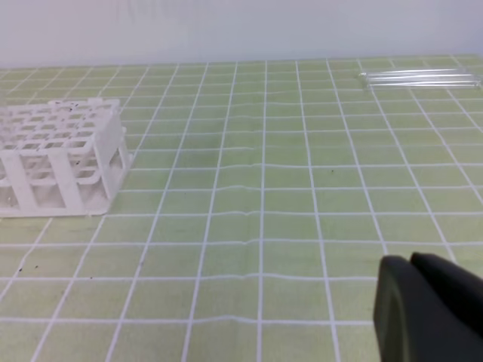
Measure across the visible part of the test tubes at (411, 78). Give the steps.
Physical size ≈ 15.0 cm
Opposite edges: (364, 78), (477, 78)
Size in pixels = 477 − 364 = 113 px
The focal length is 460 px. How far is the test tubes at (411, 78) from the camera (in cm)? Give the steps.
Depth = focal length × physical size / size in pixels = 460 × 15.0 / 113 = 61.1 cm
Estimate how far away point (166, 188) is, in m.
0.441
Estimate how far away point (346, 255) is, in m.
0.349
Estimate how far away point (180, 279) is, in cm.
33.9
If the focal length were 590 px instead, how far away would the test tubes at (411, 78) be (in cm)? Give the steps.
Depth = focal length × physical size / size in pixels = 590 × 15.0 / 113 = 78.3 cm
